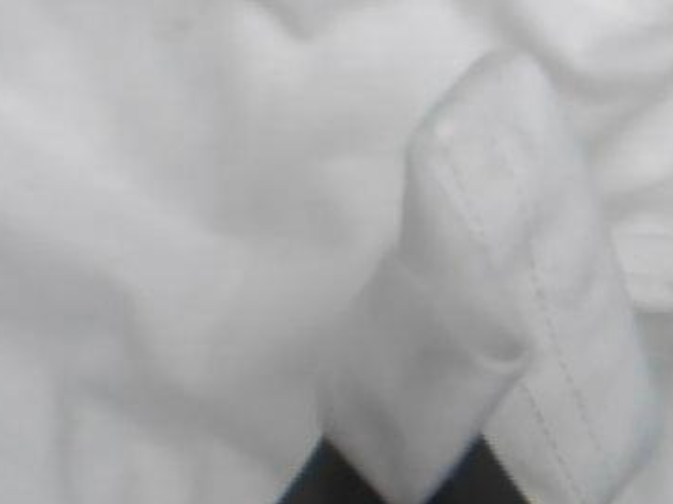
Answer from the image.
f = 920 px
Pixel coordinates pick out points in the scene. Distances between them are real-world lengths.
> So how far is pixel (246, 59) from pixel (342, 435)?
Approx. 11.4 centimetres.
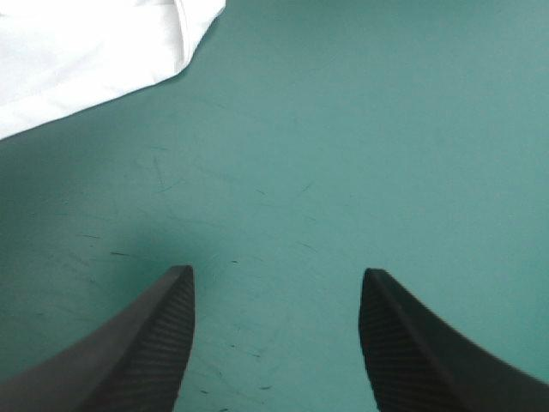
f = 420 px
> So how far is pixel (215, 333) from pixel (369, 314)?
Approx. 21.4 centimetres.
